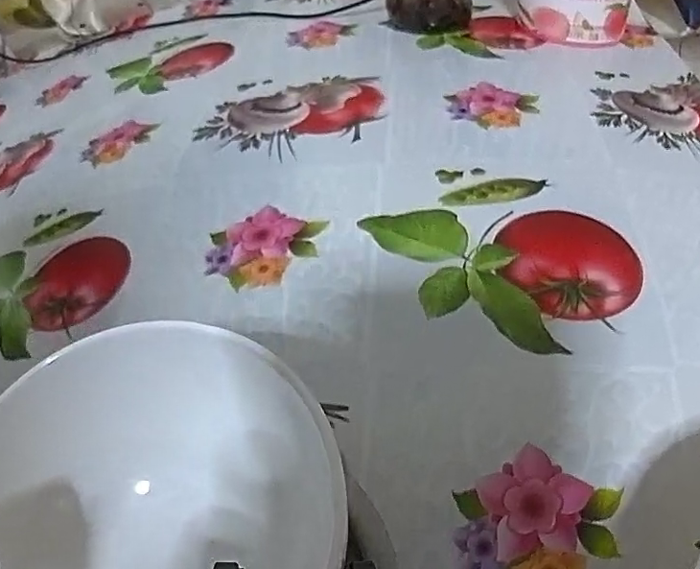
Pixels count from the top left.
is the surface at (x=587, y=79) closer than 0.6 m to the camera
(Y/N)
Y

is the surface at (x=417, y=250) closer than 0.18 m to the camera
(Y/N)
N

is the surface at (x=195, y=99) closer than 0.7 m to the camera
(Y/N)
Y

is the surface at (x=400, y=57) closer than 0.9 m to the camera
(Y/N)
Y

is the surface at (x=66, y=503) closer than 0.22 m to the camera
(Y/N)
Y

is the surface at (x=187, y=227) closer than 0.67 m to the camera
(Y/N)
Y

